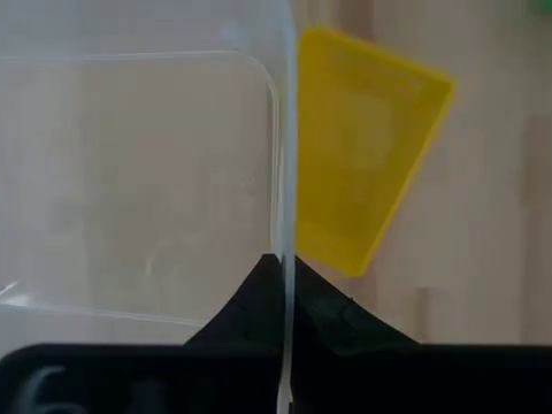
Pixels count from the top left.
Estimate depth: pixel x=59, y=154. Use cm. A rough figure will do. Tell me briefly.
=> Pixel x=59, y=154 has a depth from the camera of 18 cm.
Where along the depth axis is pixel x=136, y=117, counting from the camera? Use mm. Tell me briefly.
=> The range from the camera to pixel x=136, y=117 is 176 mm.
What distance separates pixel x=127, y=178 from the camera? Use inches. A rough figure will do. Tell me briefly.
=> Relative to the camera, pixel x=127, y=178 sits at a depth of 7 in.
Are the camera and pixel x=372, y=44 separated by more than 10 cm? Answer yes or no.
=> yes
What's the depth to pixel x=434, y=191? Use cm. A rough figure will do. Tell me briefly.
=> Pixel x=434, y=191 sits 31 cm from the camera.
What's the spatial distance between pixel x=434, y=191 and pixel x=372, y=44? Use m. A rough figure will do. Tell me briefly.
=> The segment joining pixel x=434, y=191 and pixel x=372, y=44 has a length of 0.13 m.
